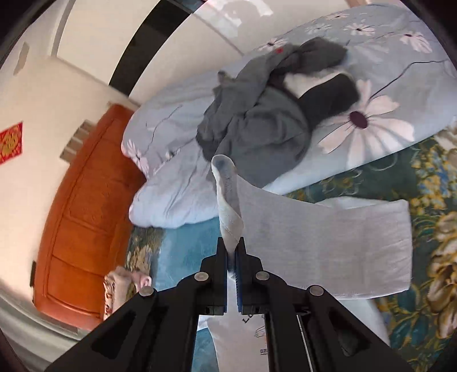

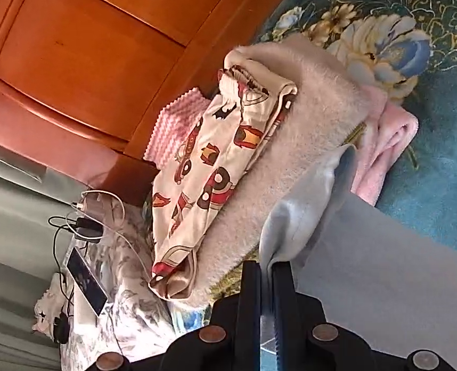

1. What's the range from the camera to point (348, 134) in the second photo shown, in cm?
About 27.6 centimeters
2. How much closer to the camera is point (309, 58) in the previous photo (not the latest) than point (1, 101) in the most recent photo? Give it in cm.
31.2 centimeters
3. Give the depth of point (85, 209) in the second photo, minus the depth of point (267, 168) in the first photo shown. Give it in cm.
39.1 centimeters
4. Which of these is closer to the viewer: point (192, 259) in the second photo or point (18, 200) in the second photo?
Point (192, 259) in the second photo
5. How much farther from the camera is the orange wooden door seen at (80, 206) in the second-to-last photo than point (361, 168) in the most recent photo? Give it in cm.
50.8 centimeters
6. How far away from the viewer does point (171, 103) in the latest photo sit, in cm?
About 70.1 centimeters
